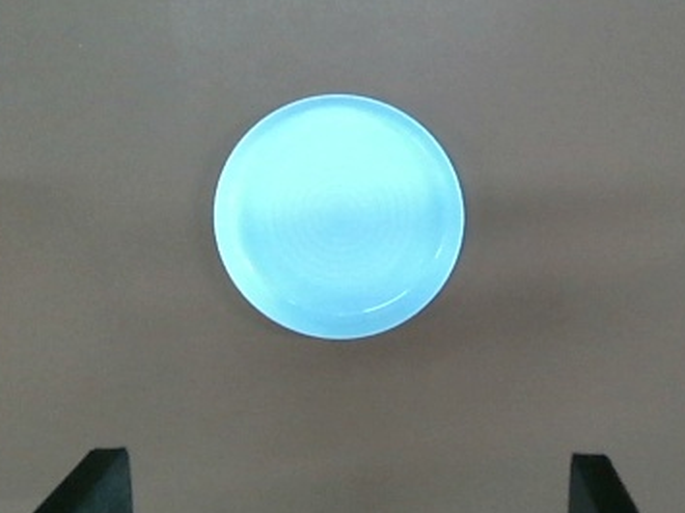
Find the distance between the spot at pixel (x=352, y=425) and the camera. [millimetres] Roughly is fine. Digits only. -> 615
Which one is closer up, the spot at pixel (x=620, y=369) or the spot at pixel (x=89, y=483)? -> spot at pixel (x=89, y=483)
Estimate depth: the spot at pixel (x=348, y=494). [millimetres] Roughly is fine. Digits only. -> 630
